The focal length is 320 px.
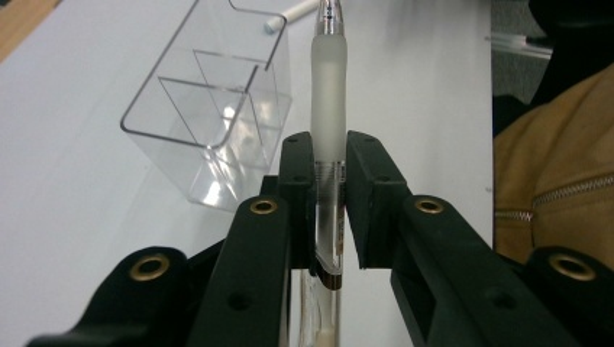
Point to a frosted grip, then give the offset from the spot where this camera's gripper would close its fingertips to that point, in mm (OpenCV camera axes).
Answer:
(327, 109), offset (2, -15, -11)

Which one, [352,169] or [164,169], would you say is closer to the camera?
[352,169]

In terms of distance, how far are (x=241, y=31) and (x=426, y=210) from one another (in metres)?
0.227

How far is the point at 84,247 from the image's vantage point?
0.244m

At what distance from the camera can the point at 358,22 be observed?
35.5 centimetres

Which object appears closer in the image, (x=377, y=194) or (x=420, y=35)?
(x=377, y=194)

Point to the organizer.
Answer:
(210, 123)

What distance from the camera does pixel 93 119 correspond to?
0.988 ft

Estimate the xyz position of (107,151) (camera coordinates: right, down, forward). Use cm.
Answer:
(-18.1, -2.1, 28.4)

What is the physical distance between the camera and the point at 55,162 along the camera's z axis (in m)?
0.280

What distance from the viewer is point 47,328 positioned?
0.219 metres

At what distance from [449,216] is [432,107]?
0.256 metres

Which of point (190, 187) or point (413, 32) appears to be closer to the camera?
point (190, 187)

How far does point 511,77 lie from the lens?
4.025 ft

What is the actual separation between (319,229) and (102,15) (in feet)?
1.389

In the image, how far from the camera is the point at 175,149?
17.3cm

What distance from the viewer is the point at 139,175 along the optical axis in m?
0.272

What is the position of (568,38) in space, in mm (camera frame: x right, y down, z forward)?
(321, -167, 383)

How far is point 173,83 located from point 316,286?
6.38 inches
